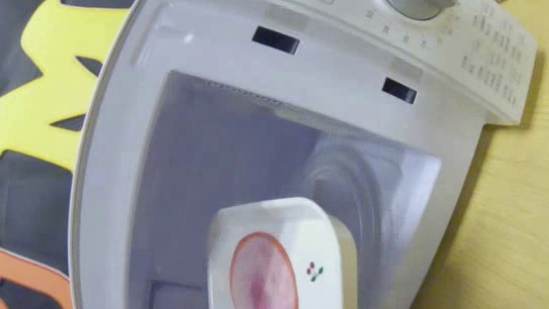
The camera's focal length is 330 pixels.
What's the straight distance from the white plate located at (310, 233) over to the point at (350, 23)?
0.121 m
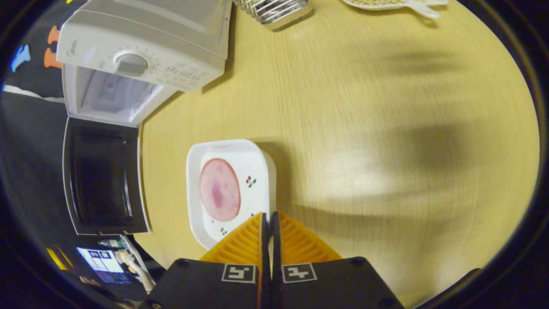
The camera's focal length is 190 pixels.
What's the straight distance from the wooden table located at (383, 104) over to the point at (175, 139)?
0.328 m
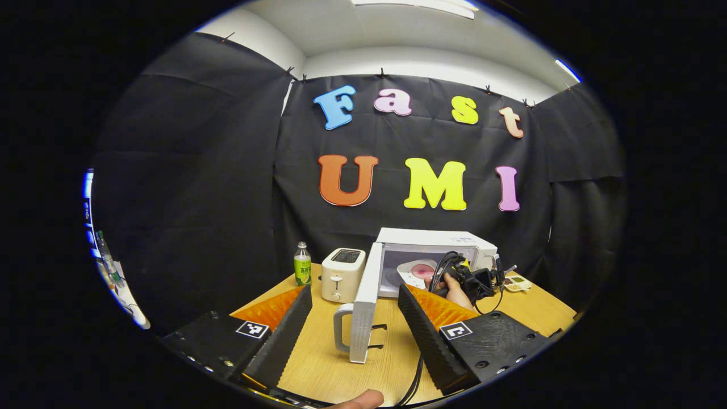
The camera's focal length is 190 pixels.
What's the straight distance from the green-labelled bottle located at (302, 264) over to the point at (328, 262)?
0.097 m
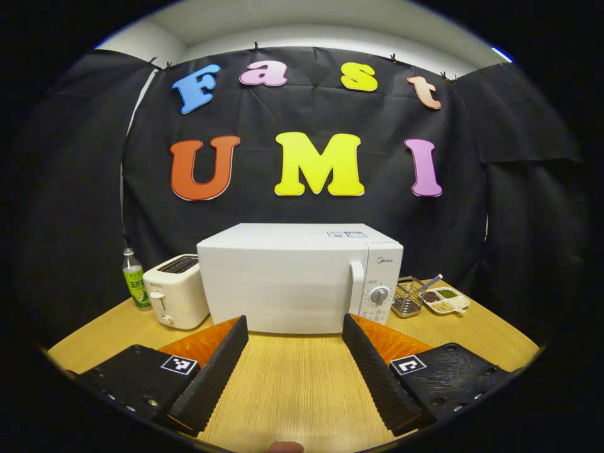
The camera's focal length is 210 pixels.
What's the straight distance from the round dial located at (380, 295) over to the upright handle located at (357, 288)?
0.058 m
